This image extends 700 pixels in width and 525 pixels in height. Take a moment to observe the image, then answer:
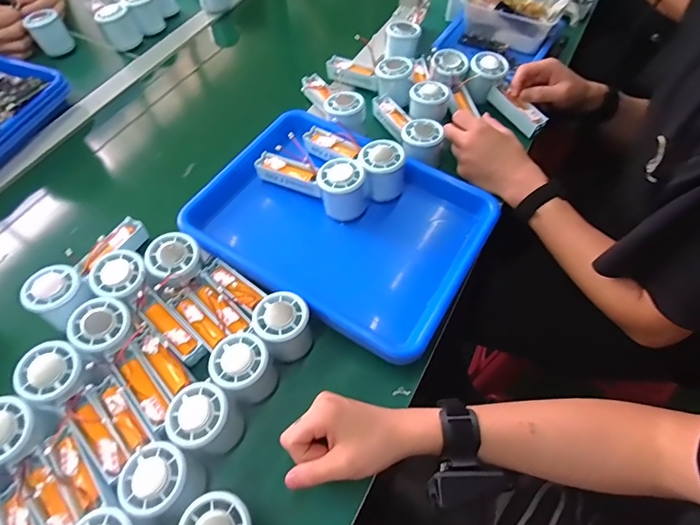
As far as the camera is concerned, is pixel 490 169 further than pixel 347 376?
Yes

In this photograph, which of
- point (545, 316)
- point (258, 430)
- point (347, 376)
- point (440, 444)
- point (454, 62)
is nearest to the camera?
point (440, 444)

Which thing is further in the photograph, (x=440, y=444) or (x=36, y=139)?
(x=36, y=139)

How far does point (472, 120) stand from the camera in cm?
57.2

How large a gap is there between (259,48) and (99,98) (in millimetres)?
486

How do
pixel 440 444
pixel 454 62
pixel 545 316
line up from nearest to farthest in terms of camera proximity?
pixel 440 444
pixel 454 62
pixel 545 316

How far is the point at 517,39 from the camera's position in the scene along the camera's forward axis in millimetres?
749

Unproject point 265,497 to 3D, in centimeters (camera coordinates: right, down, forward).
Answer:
(-8.0, 22.4, 40.4)

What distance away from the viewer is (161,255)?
1.550 feet

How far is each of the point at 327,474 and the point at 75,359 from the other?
0.881 ft

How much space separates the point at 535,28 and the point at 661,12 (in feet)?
1.05

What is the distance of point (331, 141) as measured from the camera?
0.57m

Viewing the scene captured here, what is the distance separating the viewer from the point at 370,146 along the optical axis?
53.9cm

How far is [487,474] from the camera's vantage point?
38.8 cm

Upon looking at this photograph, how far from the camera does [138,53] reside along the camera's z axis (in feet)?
2.61

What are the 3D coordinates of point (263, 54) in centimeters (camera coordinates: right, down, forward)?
(-22.5, -54.2, 110.4)

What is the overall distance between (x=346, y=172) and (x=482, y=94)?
1.040ft

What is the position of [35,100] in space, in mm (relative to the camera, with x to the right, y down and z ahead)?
(-481, -249, 650)

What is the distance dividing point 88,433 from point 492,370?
0.90 m

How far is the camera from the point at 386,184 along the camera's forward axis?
0.55 meters

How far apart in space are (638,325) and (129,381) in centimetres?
56.3

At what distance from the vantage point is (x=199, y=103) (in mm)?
1128

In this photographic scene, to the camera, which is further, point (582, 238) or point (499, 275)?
point (499, 275)
